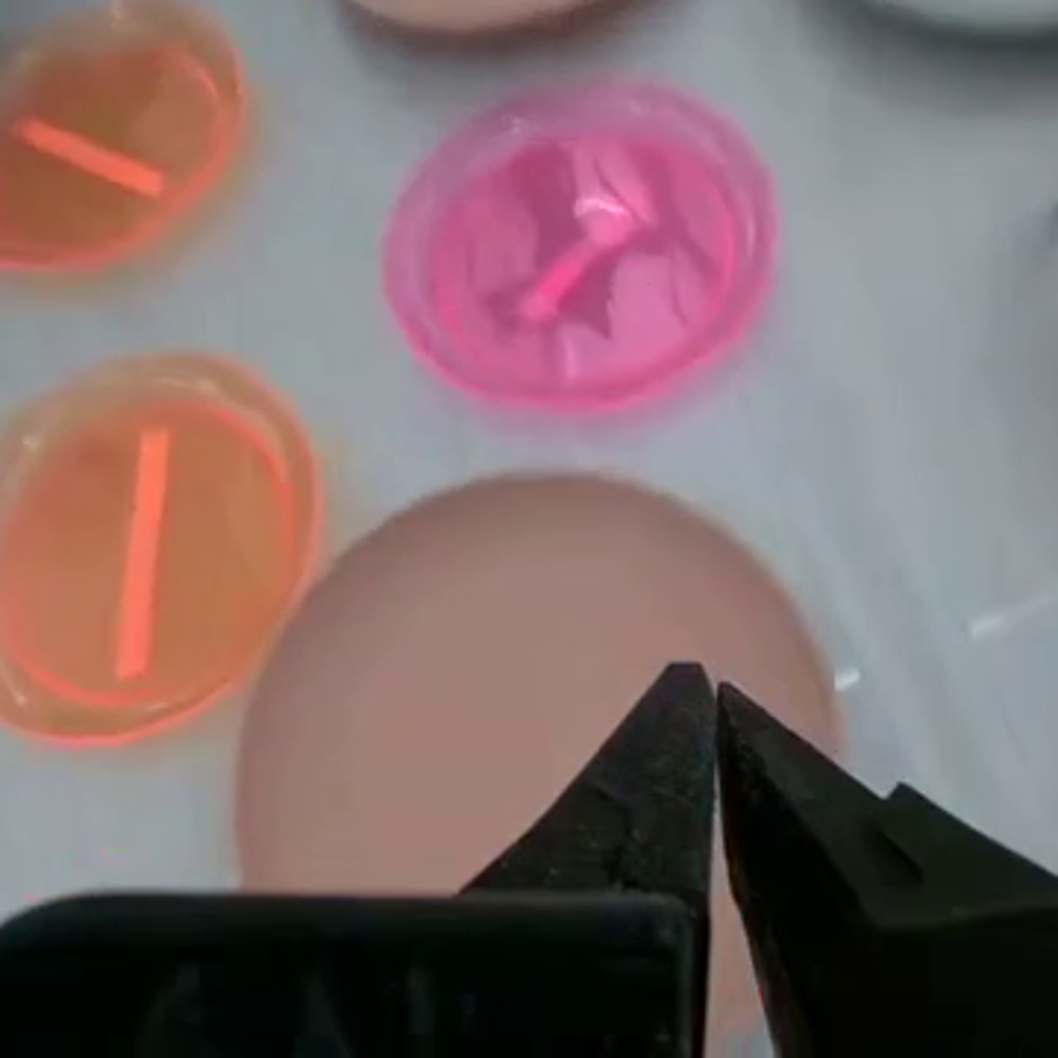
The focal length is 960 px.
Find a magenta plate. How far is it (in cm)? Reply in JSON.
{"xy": [583, 230], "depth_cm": 39.1}
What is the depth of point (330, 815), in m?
0.326
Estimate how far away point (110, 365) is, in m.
0.406
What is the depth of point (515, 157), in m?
0.409
